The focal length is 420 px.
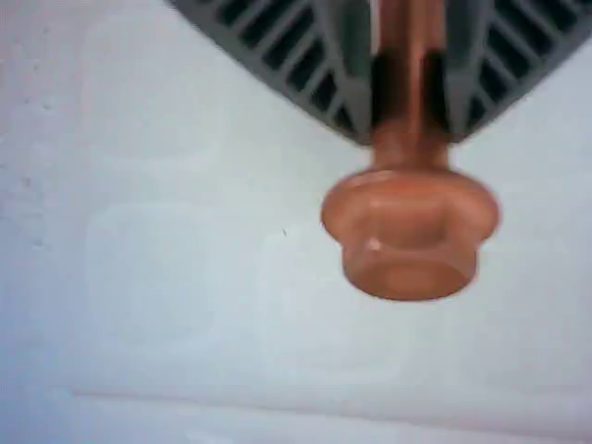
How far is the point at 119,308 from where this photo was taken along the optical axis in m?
0.265

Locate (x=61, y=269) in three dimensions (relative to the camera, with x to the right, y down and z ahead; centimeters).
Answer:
(-13.7, 3.2, 25.9)

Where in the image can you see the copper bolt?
(409,223)

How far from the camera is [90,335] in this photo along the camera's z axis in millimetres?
262

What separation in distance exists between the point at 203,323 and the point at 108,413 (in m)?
0.078

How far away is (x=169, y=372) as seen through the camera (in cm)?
27.1

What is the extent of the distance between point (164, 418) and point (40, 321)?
0.321 ft

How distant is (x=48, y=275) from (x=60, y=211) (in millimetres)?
39

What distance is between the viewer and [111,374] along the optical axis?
0.868 ft

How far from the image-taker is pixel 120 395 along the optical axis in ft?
0.872

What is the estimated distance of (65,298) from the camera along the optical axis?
25.9cm

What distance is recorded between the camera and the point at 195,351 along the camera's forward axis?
27.5 centimetres

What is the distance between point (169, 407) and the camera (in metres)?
0.271

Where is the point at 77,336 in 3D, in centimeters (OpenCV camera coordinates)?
(-12.9, 7.4, 26.1)

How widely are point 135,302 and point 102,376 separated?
50 mm
